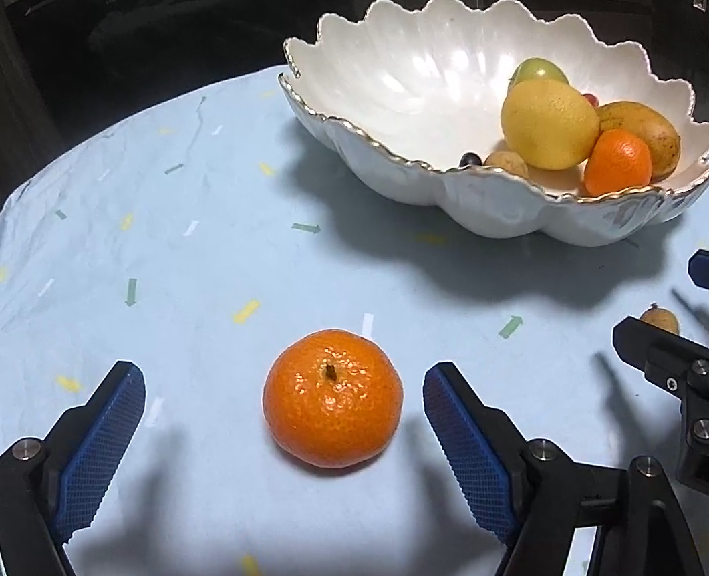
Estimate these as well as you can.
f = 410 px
The spot at pixel (303, 356) has a depth from the camera of 128 millimetres.
The camera is separated from the round table seen at (166, 230) by 217 millimetres.
The mandarin seen at (332, 399) is at a depth of 119 millimetres.
Comparing how far the spot at pixel (68, 85) and the spot at pixel (461, 558) are from the camera, the farther is the spot at pixel (68, 85).
Between the spot at pixel (337, 547) and the spot at pixel (498, 47), the nearer to the camera turns out to be the spot at pixel (337, 547).
